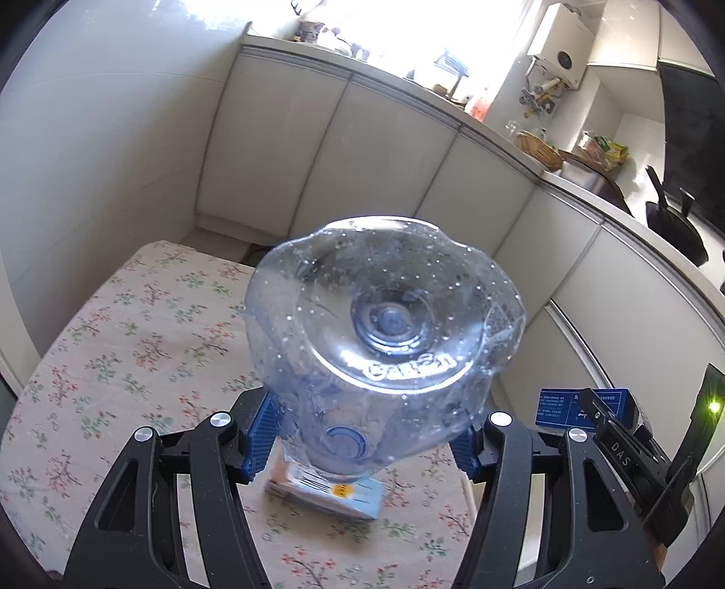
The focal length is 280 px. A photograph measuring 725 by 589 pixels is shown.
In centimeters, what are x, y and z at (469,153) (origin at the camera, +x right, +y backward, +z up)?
(37.3, -83.1, 49.7)

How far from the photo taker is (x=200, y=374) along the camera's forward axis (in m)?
0.299

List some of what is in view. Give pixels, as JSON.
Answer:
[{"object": "counter", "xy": [113, 363]}, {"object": "water bottle", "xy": [385, 345]}]

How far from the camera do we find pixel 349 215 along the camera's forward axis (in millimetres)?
960

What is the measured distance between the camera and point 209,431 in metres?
0.067

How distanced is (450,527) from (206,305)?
18.30 inches

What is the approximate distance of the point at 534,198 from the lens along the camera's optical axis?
0.900m

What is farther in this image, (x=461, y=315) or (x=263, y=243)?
(x=263, y=243)

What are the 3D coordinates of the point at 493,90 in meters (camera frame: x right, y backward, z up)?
(0.718, -1.093, 1.126)

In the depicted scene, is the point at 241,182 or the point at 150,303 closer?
the point at 150,303

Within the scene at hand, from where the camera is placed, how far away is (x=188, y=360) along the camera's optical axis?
0.992 feet

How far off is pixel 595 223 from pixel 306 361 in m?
0.924

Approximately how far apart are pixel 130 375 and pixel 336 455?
0.320 m

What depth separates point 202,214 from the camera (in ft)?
3.037

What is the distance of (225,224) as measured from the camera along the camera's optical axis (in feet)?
3.173

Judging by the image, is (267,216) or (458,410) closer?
(458,410)

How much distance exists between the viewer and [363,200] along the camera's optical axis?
0.929 m

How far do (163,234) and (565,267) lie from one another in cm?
127.6
